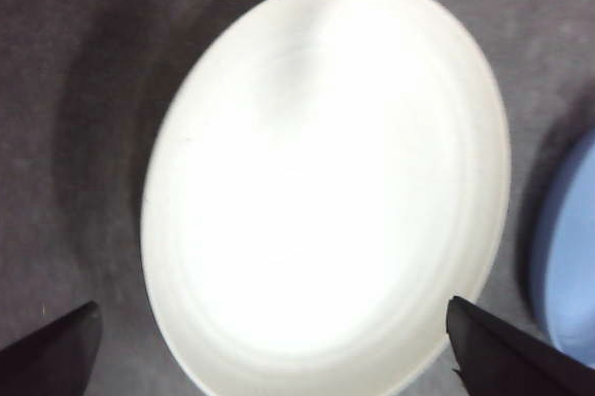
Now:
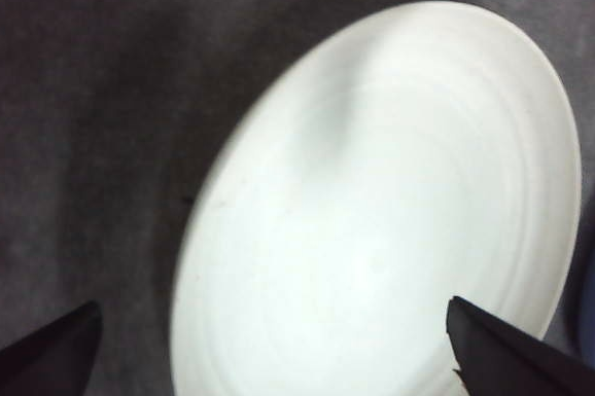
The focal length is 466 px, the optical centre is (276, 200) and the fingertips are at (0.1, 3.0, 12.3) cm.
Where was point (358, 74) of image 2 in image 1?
[305, 38]
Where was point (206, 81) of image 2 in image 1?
[173, 38]
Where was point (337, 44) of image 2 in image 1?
[277, 7]
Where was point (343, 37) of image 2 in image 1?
[281, 1]
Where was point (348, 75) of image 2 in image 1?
[296, 38]
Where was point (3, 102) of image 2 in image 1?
[12, 45]
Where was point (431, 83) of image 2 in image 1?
[373, 51]
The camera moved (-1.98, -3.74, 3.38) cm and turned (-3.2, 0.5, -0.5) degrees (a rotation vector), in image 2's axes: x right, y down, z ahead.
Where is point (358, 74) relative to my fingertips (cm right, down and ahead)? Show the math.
In image 1: (305, 38)
Lens distortion: small
Without the rotation = (305, 38) rotated by (3.2, -0.5, 0.5) degrees = (303, 9)
Shift in y = 9 - 74 = -65 px
Pixels from centre = 9 - 200 = -191 px
Depth = (focal length * move down - pixels from centre * move ahead) / shift = (466 * (-3.74) - (-191) * 3.38) / (-65) = (-1742.84 - (-645.58)) / (-65) = -1097.26 / (-65) = 16.9 cm
Right of the camera = (x - centre x) * depth / focal length = (358 - 276) * 16.9 / 466 = 3.0 cm
Down from the camera = (y - centre y) * depth / focal length = (74 - 200) * 16.9 / 466 = -4.6 cm
Offset = (right, down, depth) - fingertips = (3.0, -4.6, 16.9) - (0.1, 3.0, 12.3) = (2.9, -7.6, 4.6) cm
Between the fingers? no
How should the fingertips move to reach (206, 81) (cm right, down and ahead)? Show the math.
In image 1: (173, 38)
Lens distortion: small
Without the rotation = (173, 38) rotated by (3.2, -0.5, 0.5) degrees = (168, 7)
Shift in y = 7 - 81 = -74 px
Pixels from centre = 7 - 200 = -193 px
Depth = (focal length * move down - pixels from centre * move ahead) / shift = (466 * (-3.74) - (-193) * 3.38) / (-74) = (-1742.84 - (-652.34)) / (-74) = -1090.5 / (-74) = 14.7 cm
Right of the camera = (x - centre x) * depth / focal length = (206 - 276) * 14.7 / 466 = -2.2 cm
Down from the camera = (y - centre y) * depth / focal length = (81 - 200) * 14.7 / 466 = -3.8 cm
Offset = (right, down, depth) - fingertips = (-2.2, -3.8, 14.7) - (0.1, 3.0, 12.3) = (-2.3, -6.8, 2.4) cm
Between the fingers? no
